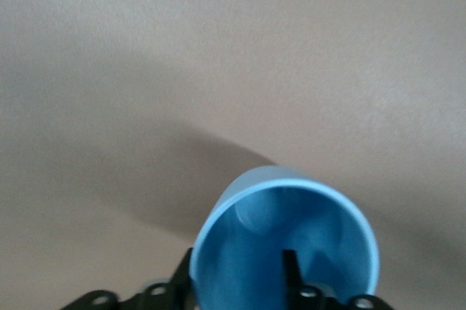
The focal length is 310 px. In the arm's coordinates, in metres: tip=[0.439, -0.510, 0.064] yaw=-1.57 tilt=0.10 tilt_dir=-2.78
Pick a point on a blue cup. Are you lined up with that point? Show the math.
Blue cup: pixel (255, 274)
Spot straight below the gripper: (242, 259)
Offset right in the image ≈ 0.008 m
Offset up in the image ≈ -0.008 m
Image right, in the arm's axes = (cos(yaw), sin(yaw)) = (cos(-1.57), sin(-1.57)) = (0.001, -1.000)
Image up, in the arm's axes = (-sin(yaw), cos(yaw)) = (1.000, 0.001)
Move = offset right × image right + offset up × image up = 0.008 × (0.001, -1.000) + (-0.008) × (1.000, 0.001) = (-0.008, -0.008) m
Target = tip + move = (0.439, -0.510) + (-0.008, -0.008) = (0.431, -0.518) m
Length of the move = √((-0.008)² + (-0.008)²) = 0.011 m
Lined up (within 0.02 m)? 0.011 < 0.02, so yes
